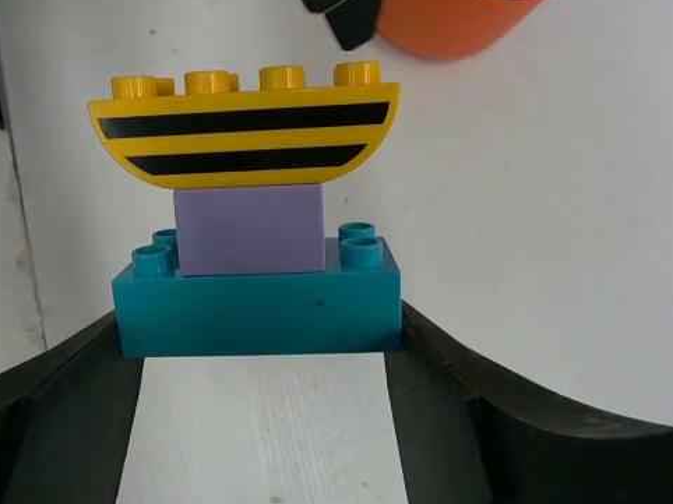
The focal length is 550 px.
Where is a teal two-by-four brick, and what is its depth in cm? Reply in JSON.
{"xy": [338, 309], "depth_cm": 12.1}
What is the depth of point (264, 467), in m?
0.345
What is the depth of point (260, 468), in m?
0.344
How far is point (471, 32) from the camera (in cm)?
40.0
